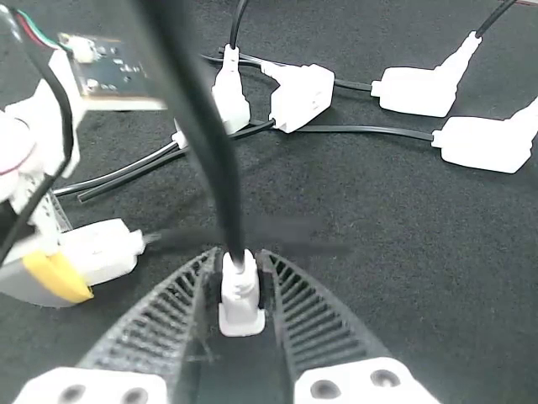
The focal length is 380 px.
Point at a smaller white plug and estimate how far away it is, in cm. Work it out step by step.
Pixel: (239, 299)
Opposite edges: (221, 292), (259, 292)
Apparent span = 259 - 221 = 38 px
True span ≈ 1.2 cm
Distance from the camera = focal length · true span / apparent span = 380 · 1.2 / 38 = 12.0 cm
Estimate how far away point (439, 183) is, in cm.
24.7
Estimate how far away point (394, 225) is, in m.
0.233
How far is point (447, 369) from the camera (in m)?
0.193
